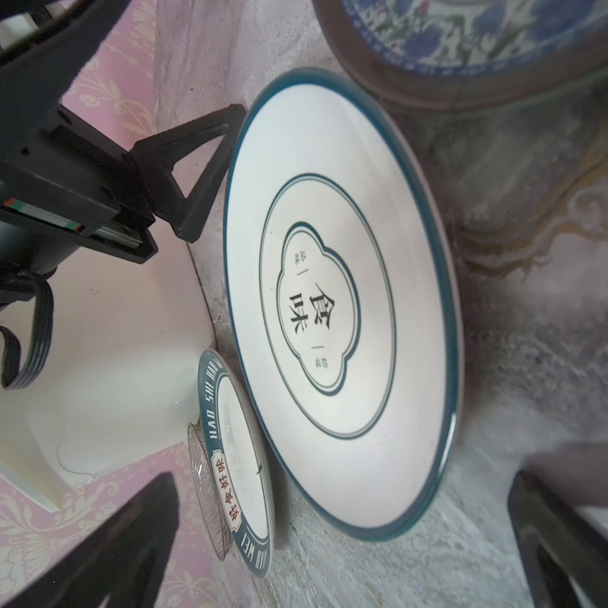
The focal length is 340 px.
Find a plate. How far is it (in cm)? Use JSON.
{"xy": [344, 307], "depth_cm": 14.4}
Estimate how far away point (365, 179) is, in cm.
11.8
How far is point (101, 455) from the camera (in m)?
0.38
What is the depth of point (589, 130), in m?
0.07
